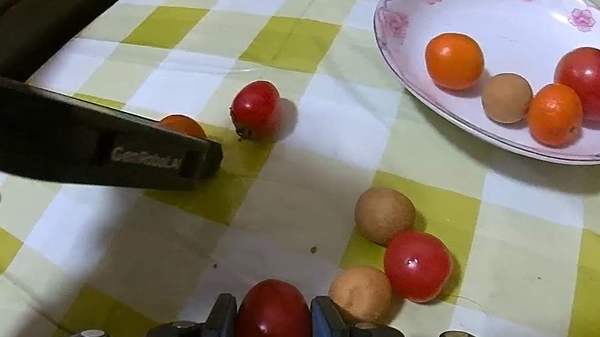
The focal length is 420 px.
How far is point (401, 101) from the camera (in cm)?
22.8
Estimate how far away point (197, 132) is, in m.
0.211
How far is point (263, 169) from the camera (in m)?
0.219
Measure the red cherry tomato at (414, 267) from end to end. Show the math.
True span ≈ 2.7 cm
Edges: (399, 293), (433, 236)
Span in pixels = √((433 − 399)² + (293 − 236)²) = 66 px
